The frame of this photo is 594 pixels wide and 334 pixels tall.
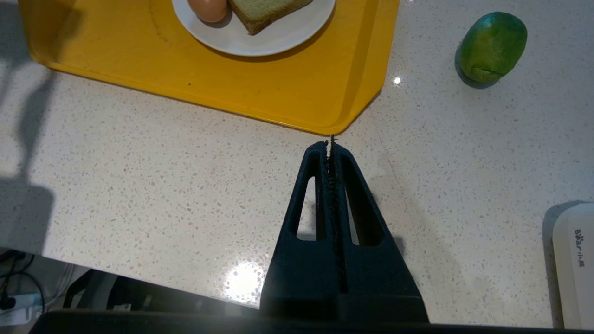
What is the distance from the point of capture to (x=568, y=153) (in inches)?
13.38

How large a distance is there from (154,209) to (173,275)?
70 mm

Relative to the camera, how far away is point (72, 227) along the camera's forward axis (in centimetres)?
30.5

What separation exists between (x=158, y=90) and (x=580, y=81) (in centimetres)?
50.1

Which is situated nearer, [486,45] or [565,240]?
[565,240]

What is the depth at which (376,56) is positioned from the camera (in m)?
0.294

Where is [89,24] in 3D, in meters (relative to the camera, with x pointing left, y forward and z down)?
(0.249, 0.363, -0.175)

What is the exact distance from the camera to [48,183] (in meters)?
0.315

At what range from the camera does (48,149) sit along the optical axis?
324mm

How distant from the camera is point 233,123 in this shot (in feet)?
1.103

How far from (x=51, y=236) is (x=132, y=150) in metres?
0.115

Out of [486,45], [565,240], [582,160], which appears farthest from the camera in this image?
[582,160]

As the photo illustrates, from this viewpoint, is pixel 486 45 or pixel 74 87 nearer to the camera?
pixel 486 45

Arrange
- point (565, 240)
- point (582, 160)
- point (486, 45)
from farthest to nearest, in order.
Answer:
point (582, 160) → point (486, 45) → point (565, 240)

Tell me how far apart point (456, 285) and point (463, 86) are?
0.741ft

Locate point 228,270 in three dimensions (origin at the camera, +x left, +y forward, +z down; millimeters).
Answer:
(66, 299, 102)

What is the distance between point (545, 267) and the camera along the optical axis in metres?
0.308

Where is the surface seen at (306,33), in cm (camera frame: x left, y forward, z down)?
(-1.2, 34.0, -15.4)

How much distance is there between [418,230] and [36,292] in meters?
1.220

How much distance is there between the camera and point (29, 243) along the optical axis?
300 millimetres

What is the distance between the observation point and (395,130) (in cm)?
34.0

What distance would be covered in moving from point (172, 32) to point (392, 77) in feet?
0.884

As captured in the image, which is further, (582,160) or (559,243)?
(582,160)
